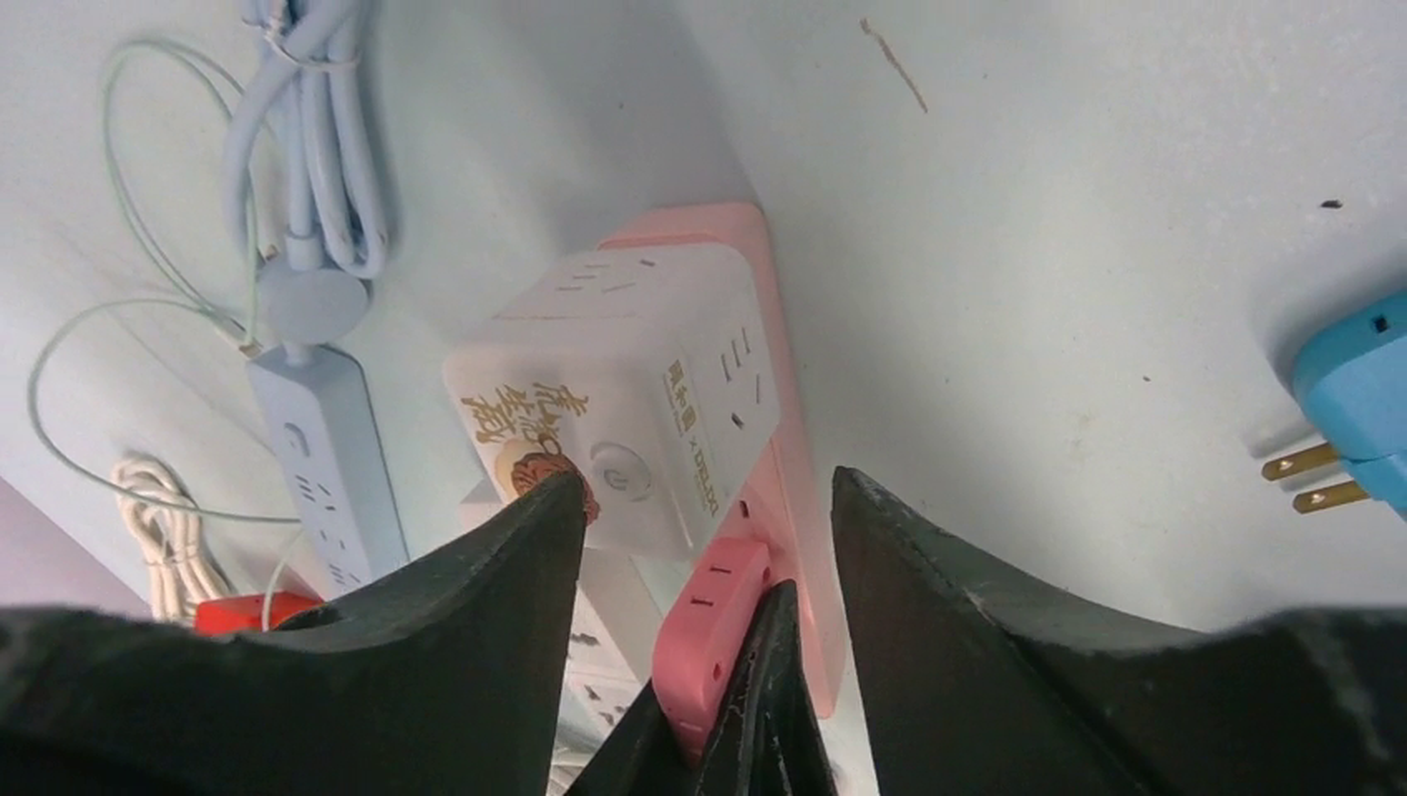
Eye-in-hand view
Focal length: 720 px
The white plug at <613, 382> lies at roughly 5.5in from the camera.
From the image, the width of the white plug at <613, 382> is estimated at 3.0in.
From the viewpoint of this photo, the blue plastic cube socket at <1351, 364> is 5.8in away.
